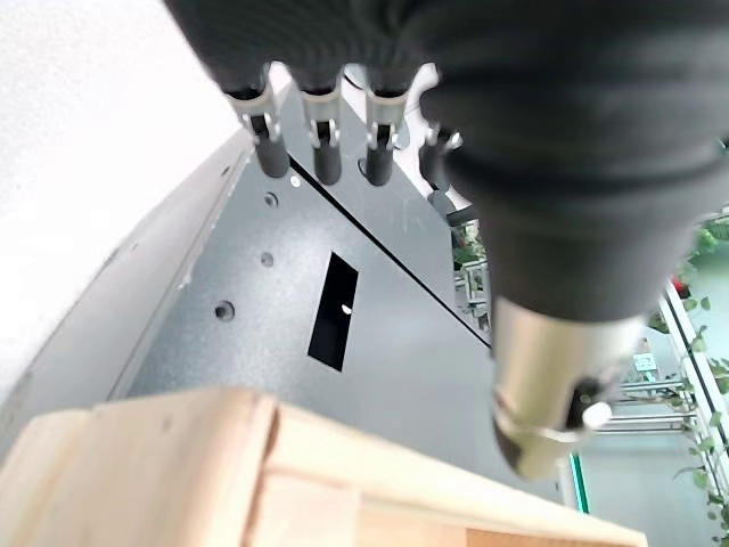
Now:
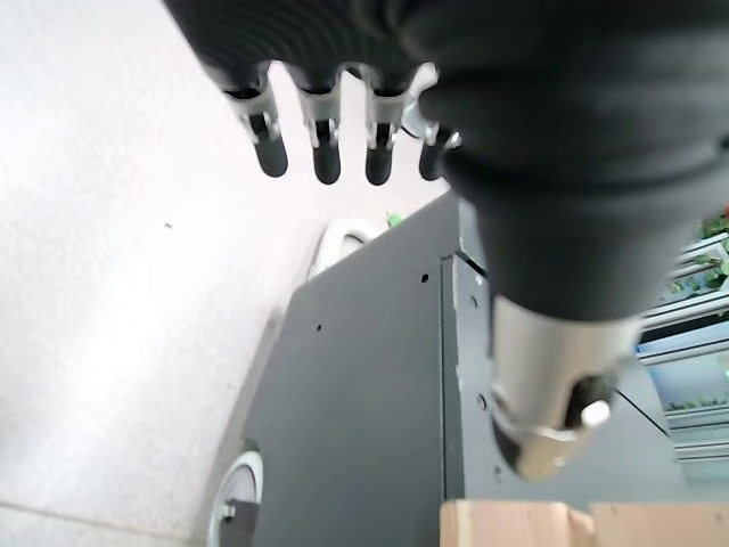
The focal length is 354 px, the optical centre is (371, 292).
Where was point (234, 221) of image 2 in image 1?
[79, 130]
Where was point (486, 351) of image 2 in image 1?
[269, 255]
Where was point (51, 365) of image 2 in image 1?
out of view
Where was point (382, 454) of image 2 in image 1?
[92, 374]
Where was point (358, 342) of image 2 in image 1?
[148, 254]
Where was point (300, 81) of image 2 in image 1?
on the gripper
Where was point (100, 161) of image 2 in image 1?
out of view
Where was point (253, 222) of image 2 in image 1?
[109, 137]
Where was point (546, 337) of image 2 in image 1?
on the gripper
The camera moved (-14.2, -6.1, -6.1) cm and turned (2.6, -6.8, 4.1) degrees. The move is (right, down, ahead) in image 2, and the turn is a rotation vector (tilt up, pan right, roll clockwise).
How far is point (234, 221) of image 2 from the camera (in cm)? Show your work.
Match in image 1: (79, 130)
Lens distortion: small
Corrected for the turn = (79, 130) rotated by (-2.6, 6.8, -4.1) degrees = (139, 179)
Shift in x = 139 − 234 = -95 px
Pixels from centre = 139 − 371 = -232 px
Depth = (focal length × move right − pixels from centre × move ahead) ÷ shift = (354 × (-14.2) − (-232) × (-6.1)) ÷ (-95) = (-5026.8 − 1415.2) ÷ (-95) = -6442 ÷ (-95) = 67.8 cm
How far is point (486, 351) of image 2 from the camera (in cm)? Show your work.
Match in image 1: (269, 255)
Lens distortion: small
Corrected for the turn = (269, 255) rotated by (-2.6, 6.8, -4.1) degrees = (312, 278)
Shift in x = 312 − 486 = -174 px
Pixels from centre = 312 − 371 = -59 px
Depth = (focal length × move right − pixels from centre × move ahead) ÷ shift = (354 × (-14.2) − (-59) × (-6.1)) ÷ (-174) = (-5026.8 − 359.9) ÷ (-174) = -5386.7 ÷ (-174) = 31.0 cm
